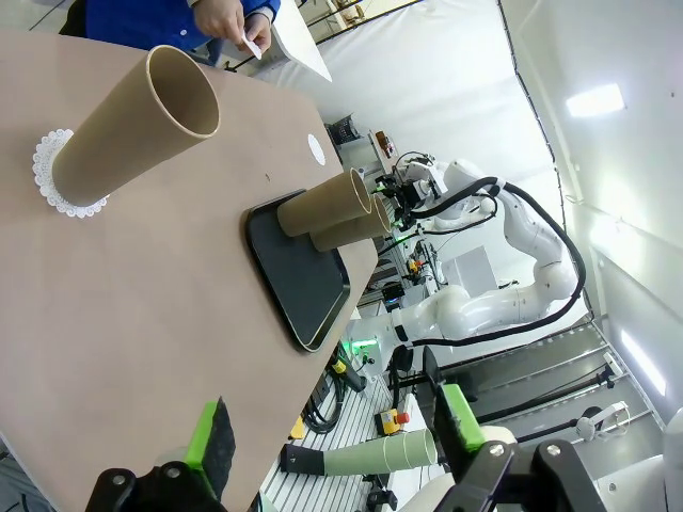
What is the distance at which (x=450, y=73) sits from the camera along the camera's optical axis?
9.429ft

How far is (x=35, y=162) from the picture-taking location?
0.270m

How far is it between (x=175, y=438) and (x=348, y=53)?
10.483 feet

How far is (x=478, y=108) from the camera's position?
2998 mm

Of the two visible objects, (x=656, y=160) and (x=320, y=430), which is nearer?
(x=320, y=430)

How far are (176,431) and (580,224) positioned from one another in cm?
452.1

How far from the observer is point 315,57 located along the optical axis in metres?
1.559

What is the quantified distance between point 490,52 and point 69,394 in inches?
136.60

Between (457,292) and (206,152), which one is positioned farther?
(457,292)

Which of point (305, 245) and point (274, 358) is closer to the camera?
point (274, 358)

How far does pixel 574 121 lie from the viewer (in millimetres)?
3029

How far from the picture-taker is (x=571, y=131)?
3.206 meters

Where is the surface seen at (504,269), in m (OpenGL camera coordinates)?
(1.586, -0.059, -3.414)

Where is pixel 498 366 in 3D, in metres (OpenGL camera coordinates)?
(1.859, -1.177, -4.044)

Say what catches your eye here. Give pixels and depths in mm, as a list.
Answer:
- ceiling lamp (597, 101): 2371 mm

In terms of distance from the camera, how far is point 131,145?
25.3 centimetres

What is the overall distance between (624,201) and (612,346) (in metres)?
1.666

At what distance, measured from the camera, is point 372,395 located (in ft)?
4.048
